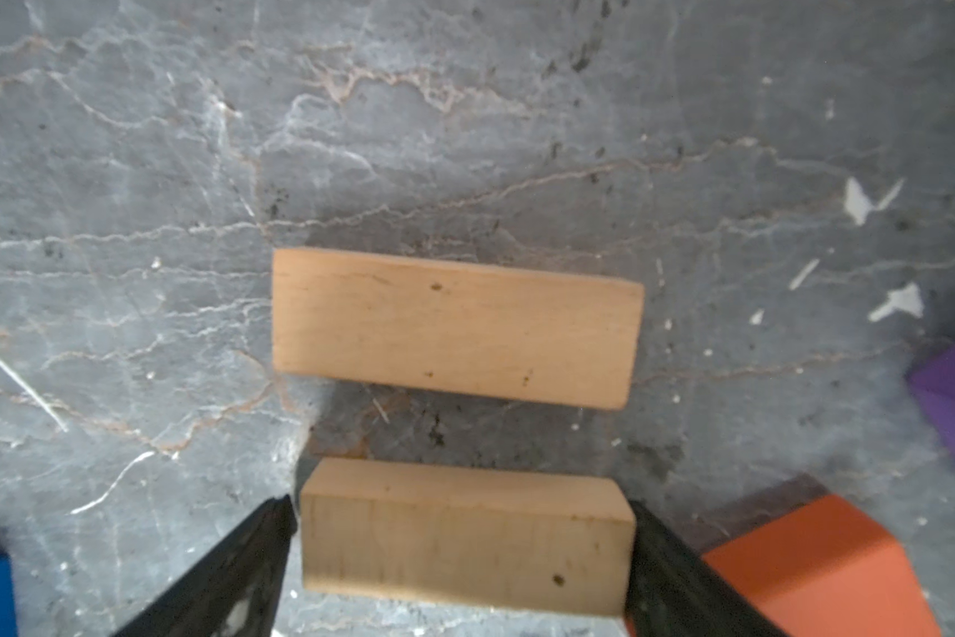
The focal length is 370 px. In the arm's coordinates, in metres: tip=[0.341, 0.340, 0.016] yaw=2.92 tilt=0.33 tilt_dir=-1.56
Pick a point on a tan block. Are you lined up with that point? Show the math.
Tan block: at (466, 538)
Where the gripper would land: (450, 518)
Gap right in the image ≈ 0.005 m
Gap up in the image ≈ 0.007 m (as if seen from straight overhead; perspective puts the point's pixel below the landing spot)
Image right, in the arm's axes = (cos(yaw), sin(yaw)) = (cos(2.92), sin(2.92)) = (-0.976, 0.220)
Image up, in the arm's axes = (-sin(yaw), cos(yaw)) = (-0.220, -0.976)
Move = gap right × image right + gap up × image up = 0.005 × (-0.976, 0.220) + 0.007 × (-0.220, -0.976) = (-0.006, -0.006) m
Target = tip + move = (0.341, 0.340) + (-0.006, -0.006) = (0.335, 0.334) m
Distance to move = √((-0.006)² + (-0.006)²) = 0.008 m
Lined up (within 0.02 m)? 0.008 < 0.02, so yes
